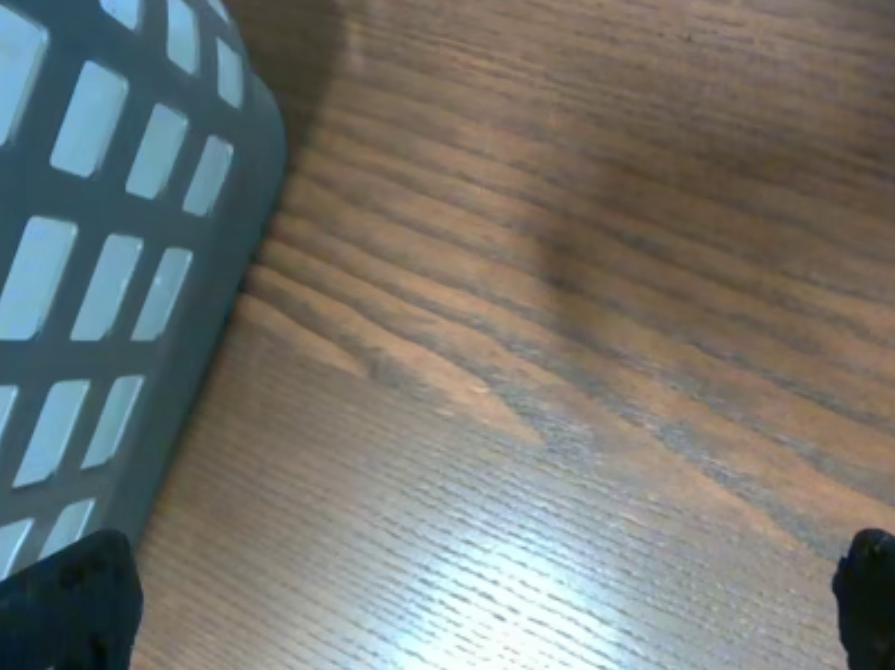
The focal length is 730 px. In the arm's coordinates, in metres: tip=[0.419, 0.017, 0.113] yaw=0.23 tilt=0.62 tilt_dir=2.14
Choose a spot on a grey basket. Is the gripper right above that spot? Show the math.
Grey basket: at (23, 151)
Going straight down, the gripper lands at: (571, 482)
Gap right in the image ≈ -0.087 m
Gap up in the image ≈ 0.067 m
Image right, in the arm's axes = (cos(yaw), sin(yaw)) = (cos(0.23), sin(0.23)) = (0.974, 0.228)
Image up, in the arm's axes = (-sin(yaw), cos(yaw)) = (-0.228, 0.974)
Move = gap right · image right + gap up · image up = -0.087 · (0.974, 0.228) + 0.067 · (-0.228, 0.974) = (-0.100, 0.045) m
Target = tip + move = (0.419, 0.017) + (-0.100, 0.045) = (0.319, 0.062) m
Length of the move = √((-0.100)² + 0.045²) = 0.110 m
Lined up (within 0.02 m)? 0.110 ≥ 0.02, so no
